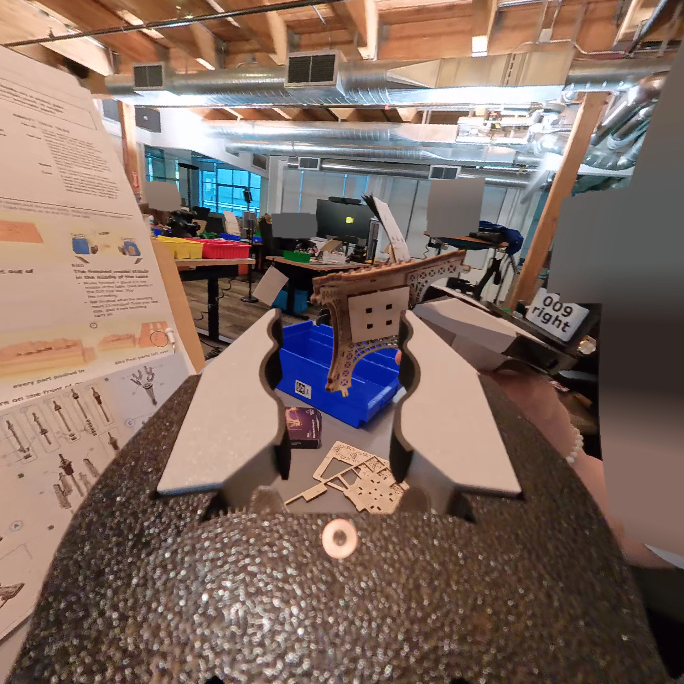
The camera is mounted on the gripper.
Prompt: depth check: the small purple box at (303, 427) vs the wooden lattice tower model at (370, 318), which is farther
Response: The small purple box

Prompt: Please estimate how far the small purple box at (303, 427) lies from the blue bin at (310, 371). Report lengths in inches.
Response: 4.2 inches

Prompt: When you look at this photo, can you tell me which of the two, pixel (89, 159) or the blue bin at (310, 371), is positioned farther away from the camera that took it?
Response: The blue bin at (310, 371)

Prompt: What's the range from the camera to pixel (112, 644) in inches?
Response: 1.5 inches

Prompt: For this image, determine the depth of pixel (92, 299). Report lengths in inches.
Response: 13.2 inches

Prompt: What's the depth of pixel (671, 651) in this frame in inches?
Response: 13.9 inches

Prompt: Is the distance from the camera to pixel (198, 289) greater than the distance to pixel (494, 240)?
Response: Yes

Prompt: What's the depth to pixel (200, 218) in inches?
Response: 174.8 inches

